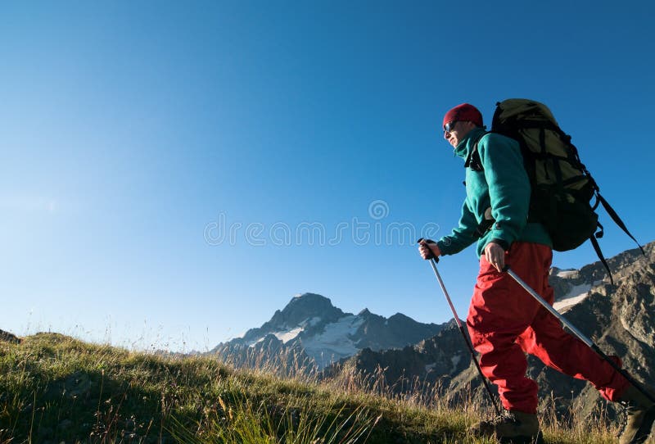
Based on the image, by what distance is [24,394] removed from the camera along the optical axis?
3.84 m

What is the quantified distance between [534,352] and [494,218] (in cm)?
162

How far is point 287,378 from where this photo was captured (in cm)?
612

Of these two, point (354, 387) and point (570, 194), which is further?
point (354, 387)

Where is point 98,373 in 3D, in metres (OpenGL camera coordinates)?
(-2.93, -1.93, -4.58)

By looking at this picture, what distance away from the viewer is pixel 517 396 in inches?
125

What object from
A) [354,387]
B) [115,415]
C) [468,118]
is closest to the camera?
[115,415]

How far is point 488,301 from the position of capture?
3.21m

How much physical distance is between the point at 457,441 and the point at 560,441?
1.32 meters

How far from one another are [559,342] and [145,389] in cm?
457

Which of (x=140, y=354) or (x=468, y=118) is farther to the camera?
(x=140, y=354)

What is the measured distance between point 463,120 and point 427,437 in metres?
3.41

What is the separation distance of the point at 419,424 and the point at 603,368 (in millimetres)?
1909

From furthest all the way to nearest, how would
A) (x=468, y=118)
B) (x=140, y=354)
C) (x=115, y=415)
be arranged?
(x=140, y=354) → (x=468, y=118) → (x=115, y=415)

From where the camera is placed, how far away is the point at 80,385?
4188 millimetres

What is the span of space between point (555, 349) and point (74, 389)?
17.0ft

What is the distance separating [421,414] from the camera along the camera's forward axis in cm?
440

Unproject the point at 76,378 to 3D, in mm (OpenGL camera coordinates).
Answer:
(-3073, -1910, -4383)

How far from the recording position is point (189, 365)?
19.3 ft

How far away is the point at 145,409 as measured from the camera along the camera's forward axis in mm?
3828

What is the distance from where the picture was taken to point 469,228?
4.35m

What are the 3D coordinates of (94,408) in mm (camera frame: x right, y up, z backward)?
(-2443, -1954, -3754)

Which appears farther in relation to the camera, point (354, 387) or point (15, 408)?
point (354, 387)
